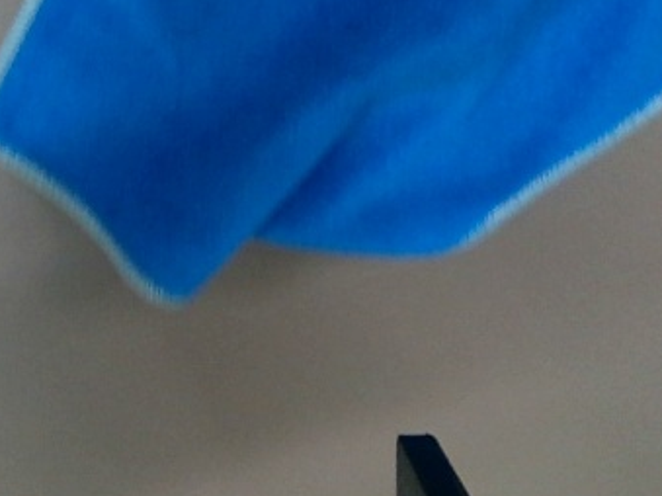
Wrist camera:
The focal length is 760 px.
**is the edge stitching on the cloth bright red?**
no, the stitching along the cloth's edge is a pale, whitish colour.

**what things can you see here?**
blue cloth, plain greyish surface, dark gripper tip

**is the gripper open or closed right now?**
can't tell, since only one dark tip shows at the bottom edge.

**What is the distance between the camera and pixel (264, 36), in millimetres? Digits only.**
261

